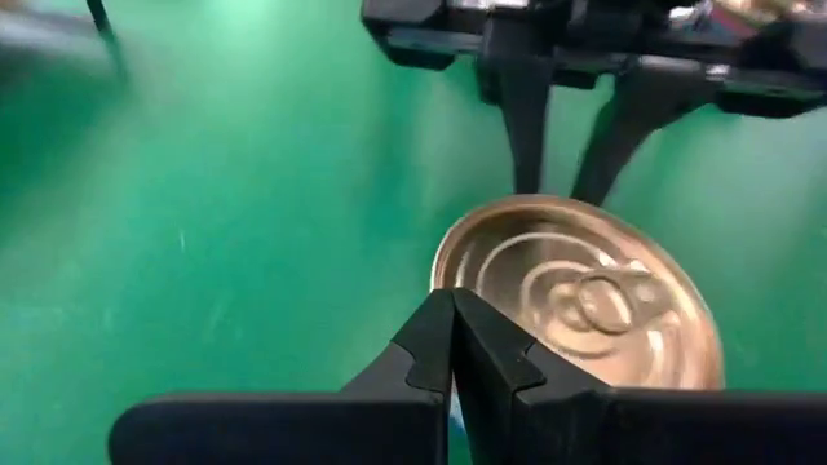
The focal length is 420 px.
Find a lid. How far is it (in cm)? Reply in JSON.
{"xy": [570, 271], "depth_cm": 13.2}
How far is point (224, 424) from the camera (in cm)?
3.4
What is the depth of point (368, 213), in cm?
19.3
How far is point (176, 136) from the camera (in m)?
0.21
